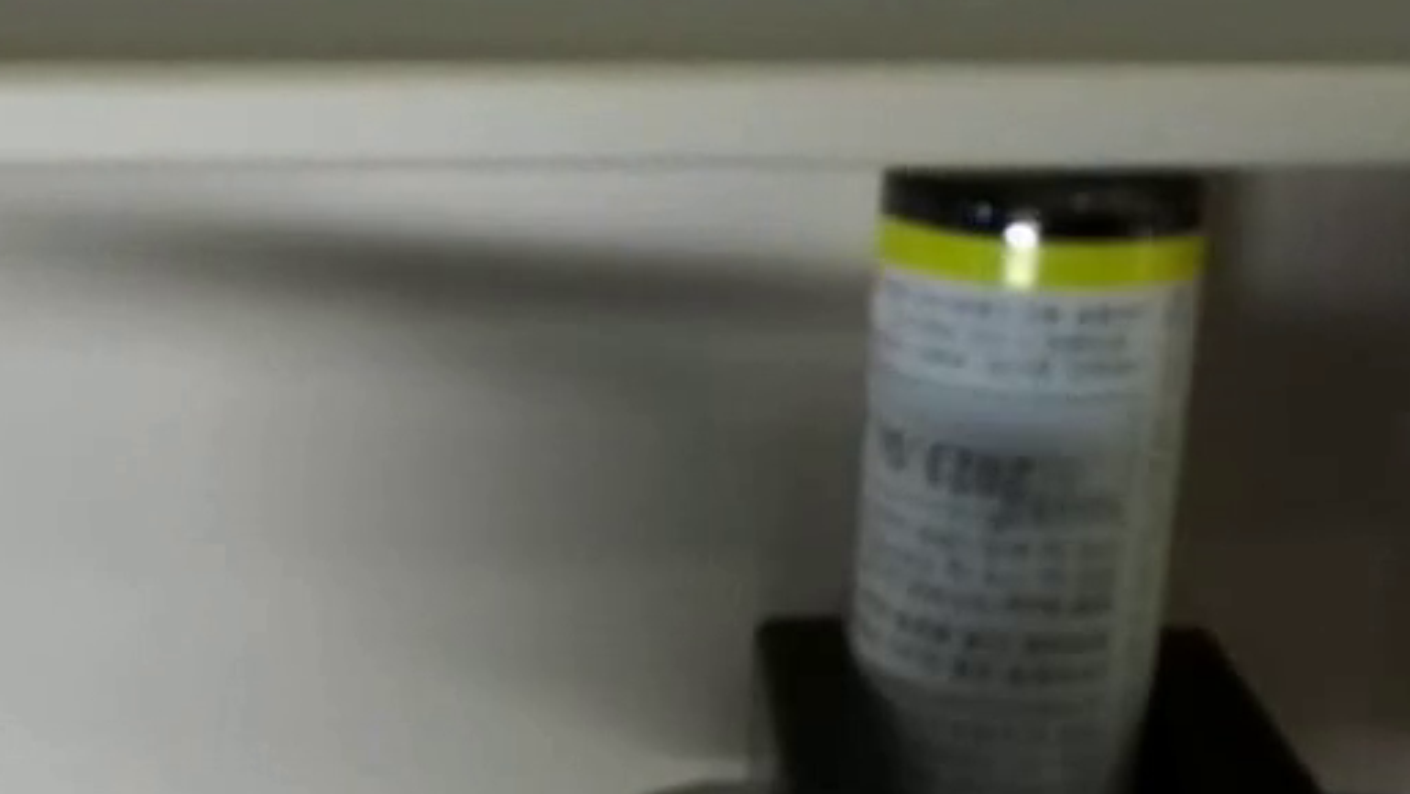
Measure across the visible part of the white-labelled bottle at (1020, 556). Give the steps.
True span ≈ 2.3 cm
Edges: (857, 542), (1166, 570)
Apparent span = √((1166 - 857)² + (570 - 542)²) = 310 px
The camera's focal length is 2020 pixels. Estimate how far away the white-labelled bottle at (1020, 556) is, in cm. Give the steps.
Distance from the camera = focal length × true span / apparent span = 2020 × 2.3 / 310 = 15.0 cm
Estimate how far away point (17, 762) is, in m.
0.177
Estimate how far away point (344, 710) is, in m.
0.178
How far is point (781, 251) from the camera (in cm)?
16.7
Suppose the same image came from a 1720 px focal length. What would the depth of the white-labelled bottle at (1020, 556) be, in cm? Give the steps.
Distance from the camera = focal length × true span / apparent span = 1720 × 2.3 / 310 = 12.8 cm
